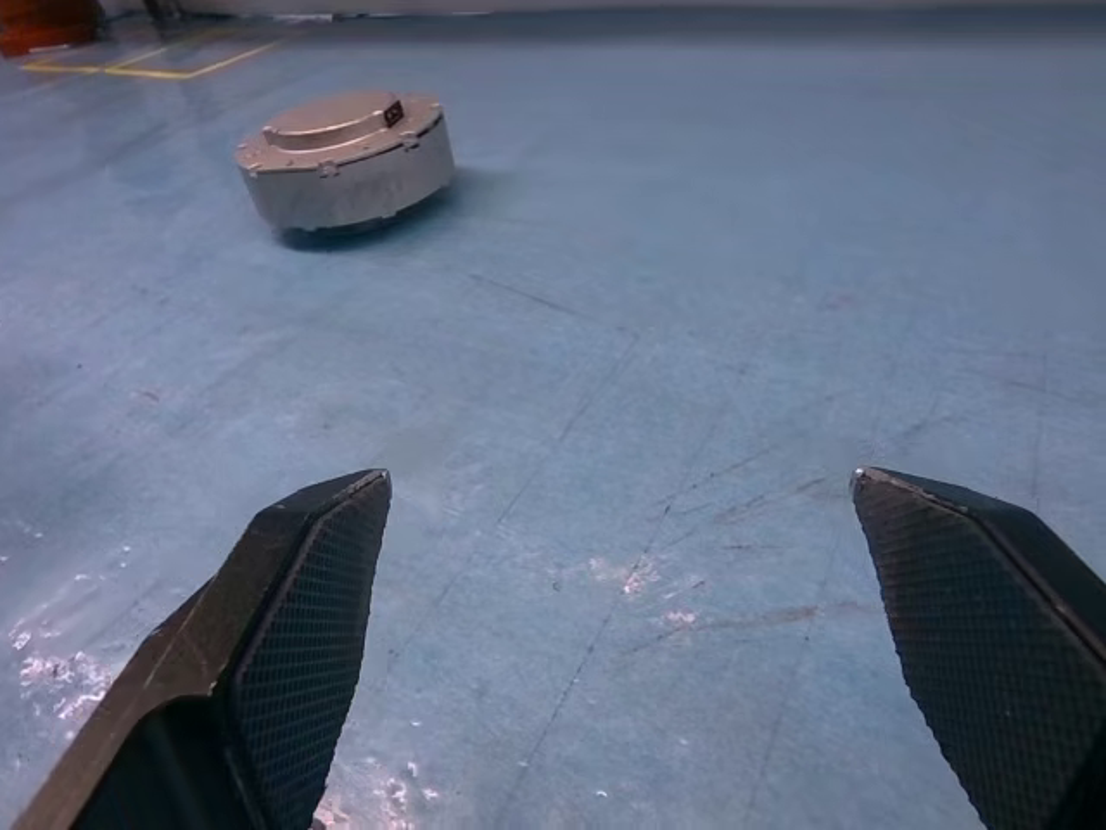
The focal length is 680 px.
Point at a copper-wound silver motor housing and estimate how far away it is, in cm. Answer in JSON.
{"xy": [355, 156], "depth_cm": 30.9}
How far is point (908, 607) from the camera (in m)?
0.087
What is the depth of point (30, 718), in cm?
15.9
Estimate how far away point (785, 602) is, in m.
0.153
